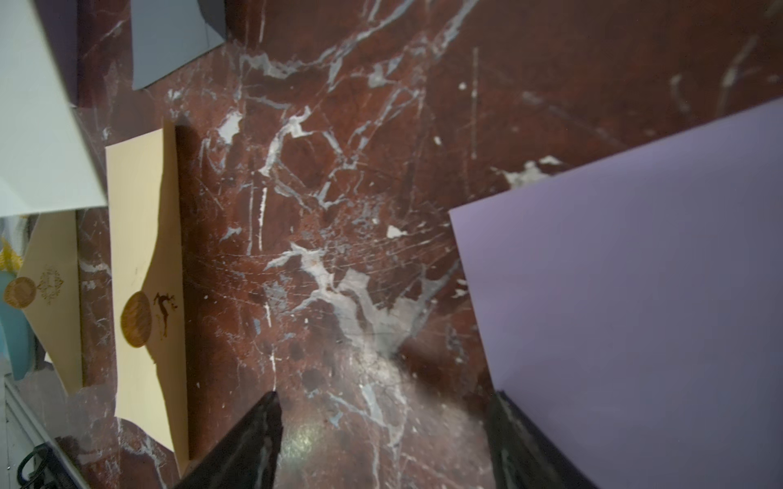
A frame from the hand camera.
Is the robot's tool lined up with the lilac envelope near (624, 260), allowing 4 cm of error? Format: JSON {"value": false}
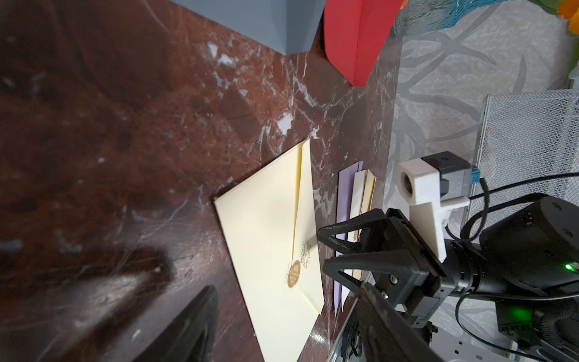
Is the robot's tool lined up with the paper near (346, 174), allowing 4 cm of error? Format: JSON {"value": false}
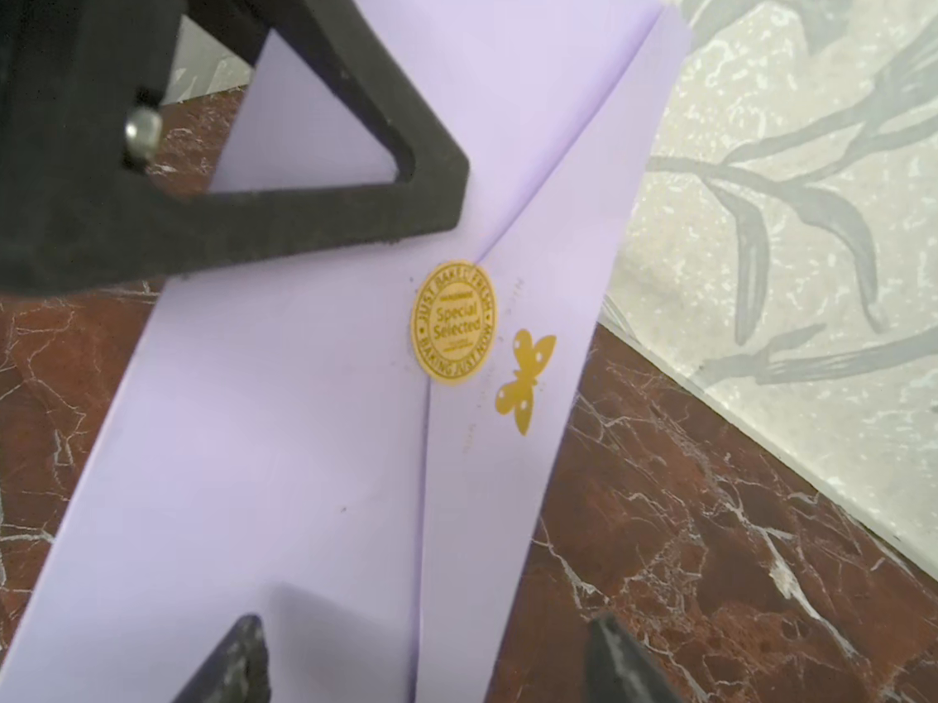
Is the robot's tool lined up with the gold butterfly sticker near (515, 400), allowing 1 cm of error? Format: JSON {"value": false}
